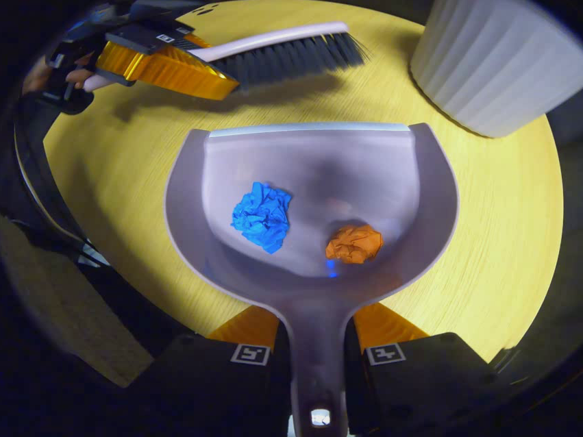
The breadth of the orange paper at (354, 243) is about 4 cm.
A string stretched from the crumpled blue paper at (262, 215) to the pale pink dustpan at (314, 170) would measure 6 cm.
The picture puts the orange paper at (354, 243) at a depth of 15 cm.
